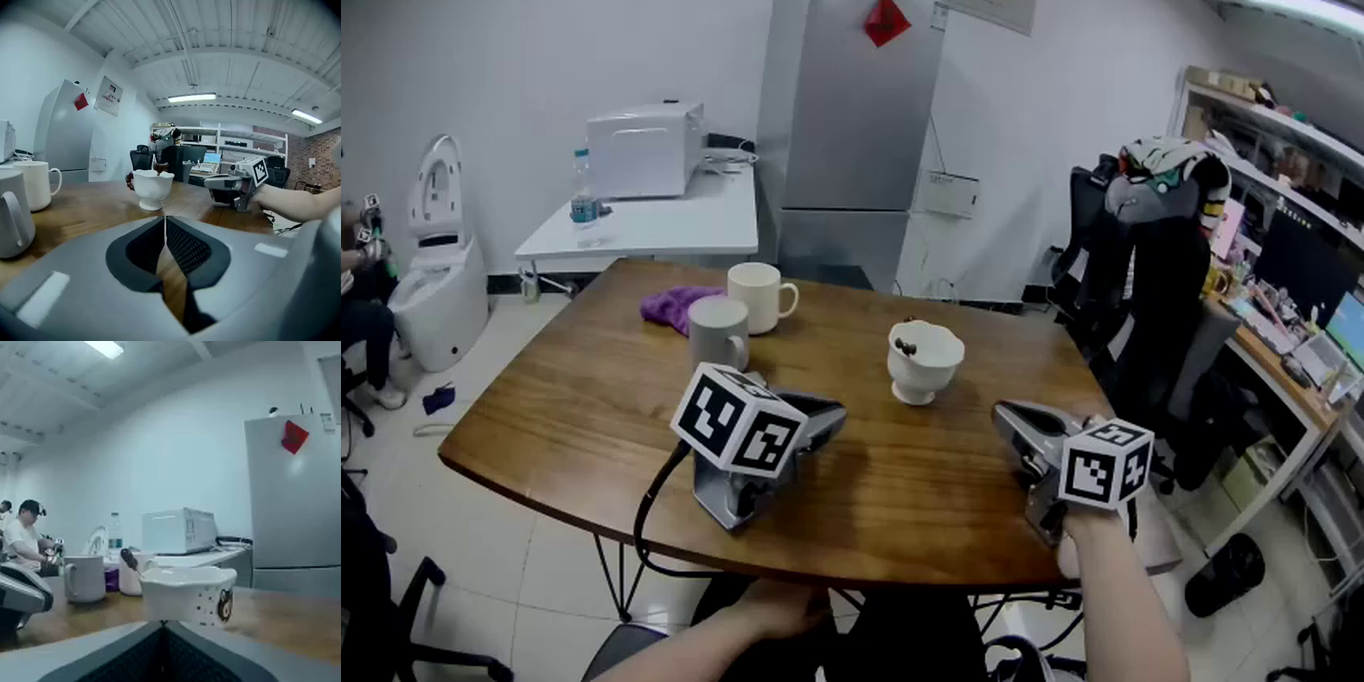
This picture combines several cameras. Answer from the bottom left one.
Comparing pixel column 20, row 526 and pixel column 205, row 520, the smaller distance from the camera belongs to pixel column 205, row 520.
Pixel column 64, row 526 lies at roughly 2.9 m from the camera.
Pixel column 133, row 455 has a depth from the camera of 2.4 m.
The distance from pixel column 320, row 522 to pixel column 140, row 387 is 2.5 m.
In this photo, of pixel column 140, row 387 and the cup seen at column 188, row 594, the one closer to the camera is the cup seen at column 188, row 594.
